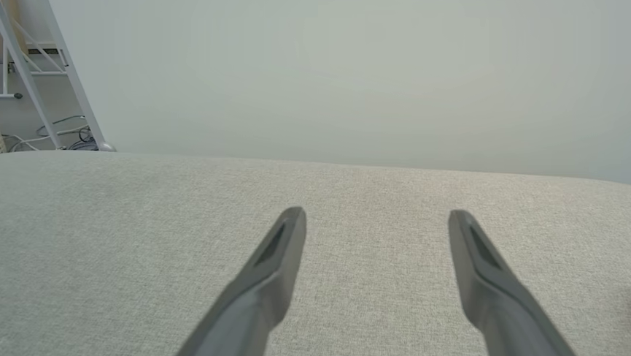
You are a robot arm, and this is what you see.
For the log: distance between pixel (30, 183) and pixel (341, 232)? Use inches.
16.5 inches

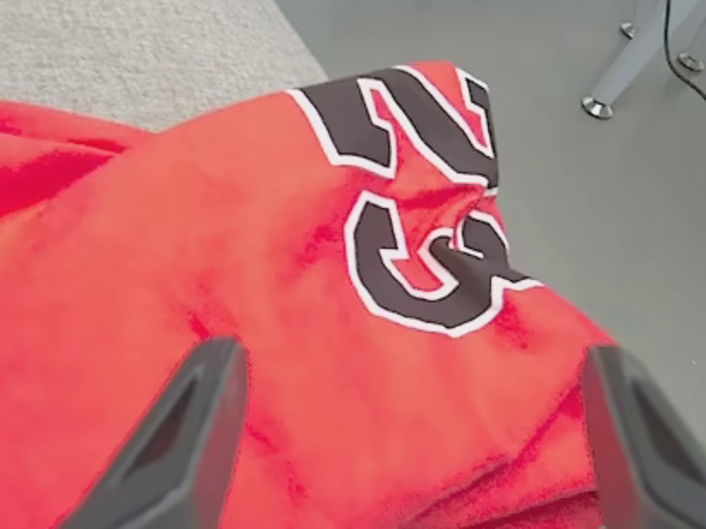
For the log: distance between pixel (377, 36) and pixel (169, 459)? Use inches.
45.0 inches

